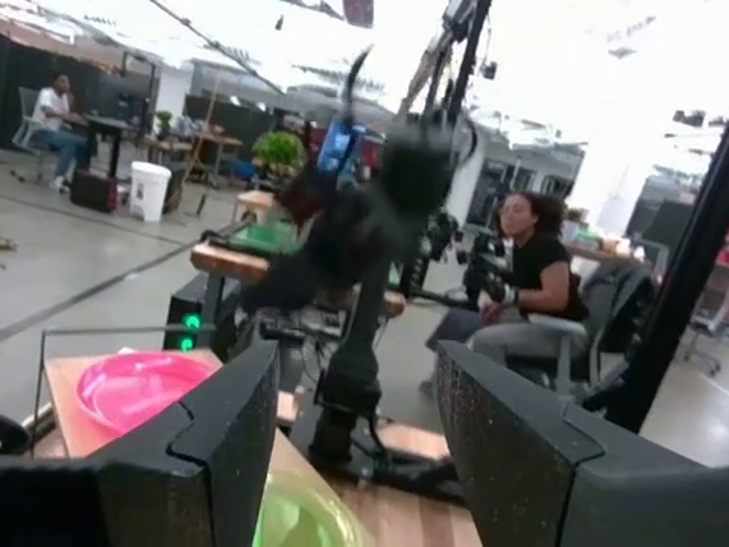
camera-to-point [142, 312] distance: 10 feet.
lens-to-point [700, 351] distance: 17 feet.
sensor-to-point [35, 187] distance: 18 feet.
point [700, 351]–point [146, 417] distance: 20 feet.
greater camera distance (point [426, 523], point [146, 417]): Point [426, 523].
point [532, 105] depth: 16 feet.
point [29, 186] depth (from camera): 17 feet.
point-to-point distance point [35, 187]–point [142, 312]: 11 feet.
